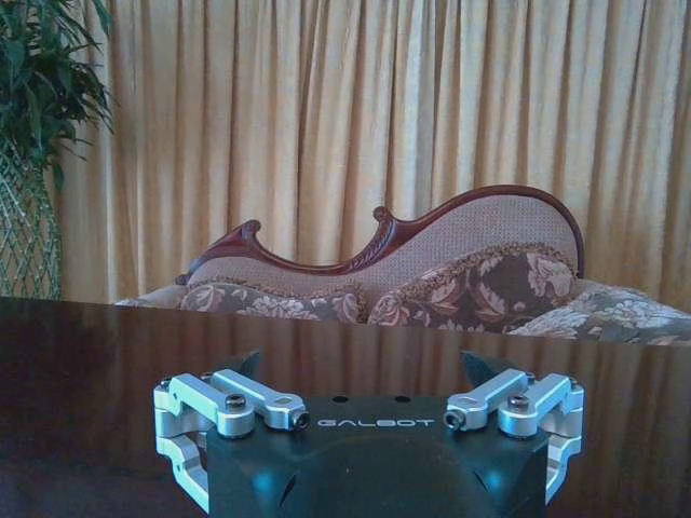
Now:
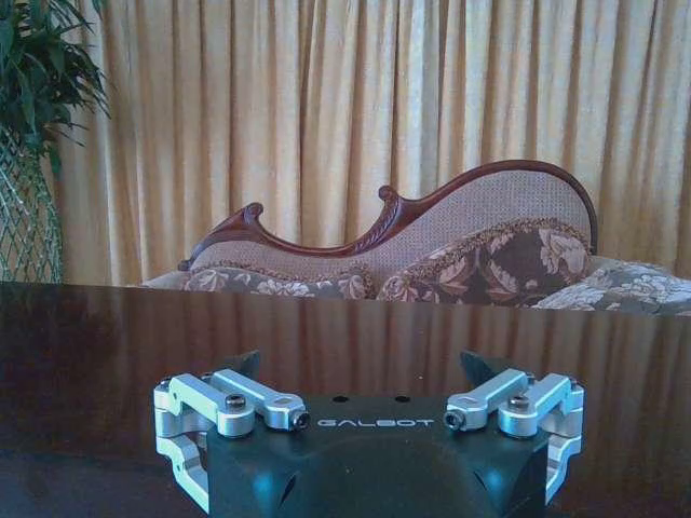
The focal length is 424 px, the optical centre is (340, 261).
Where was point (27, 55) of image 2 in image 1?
[36, 73]
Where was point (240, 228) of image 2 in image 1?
[237, 244]
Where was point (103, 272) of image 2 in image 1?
[99, 284]
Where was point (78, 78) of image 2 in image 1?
[84, 95]
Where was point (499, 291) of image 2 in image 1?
[488, 313]
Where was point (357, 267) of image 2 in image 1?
[351, 285]
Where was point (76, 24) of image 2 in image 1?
[84, 44]
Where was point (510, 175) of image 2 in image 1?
[500, 199]
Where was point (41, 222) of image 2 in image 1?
[42, 234]
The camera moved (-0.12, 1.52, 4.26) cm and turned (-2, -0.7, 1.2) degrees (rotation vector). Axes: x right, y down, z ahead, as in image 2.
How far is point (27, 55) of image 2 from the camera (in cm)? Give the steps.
Match in image 1: (36, 73)
Lens distortion: small
Corrected for the turn = (36, 73) rotated by (2, 0.7, -1.2) degrees = (35, 63)
Parallax in x = 35 - 27 = 8 px, too small to triangulate
Depth ≈ 160.6 cm
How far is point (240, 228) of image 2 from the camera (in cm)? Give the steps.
Match in image 1: (237, 244)
Lens distortion: small
Corrected for the turn = (237, 244) rotated by (2, 0.7, -1.2) degrees = (242, 231)
Parallax in y = 231 - 228 = 3 px, too small to triangulate
Depth ≈ 180.8 cm
